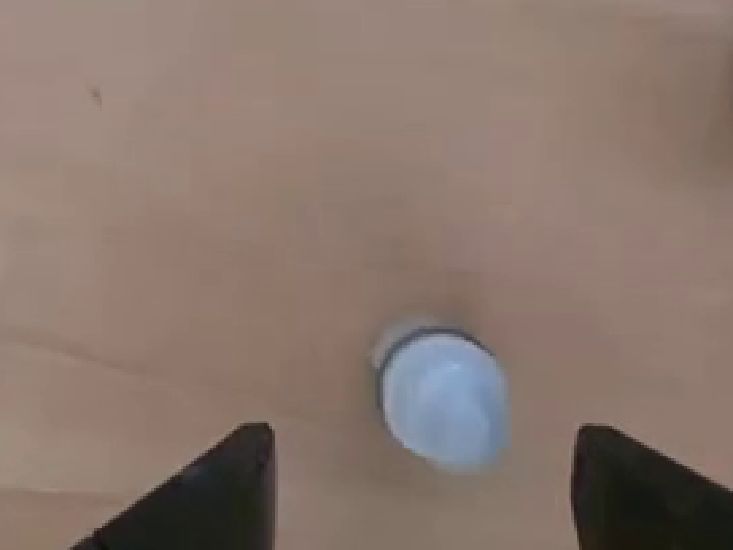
Measured point to point, the surface at (354, 397) and the surface at (303, 90) are 5.3 cm apart.
The segment joining the surface at (60, 521) and the surface at (645, 157) has a length of 12.0 cm.
The surface at (103, 470) lies at a distance from the surface at (187, 74) of about 7.0 cm.
The estimated depth of the surface at (187, 74) from the camera is 14.9 cm.
Looking through the camera, the surface at (645, 157) is about 15.1 cm away.
The surface at (103, 470) sits 15.1 cm from the camera.
In this image, the depth of the surface at (160, 297) is roughly 15.0 cm.
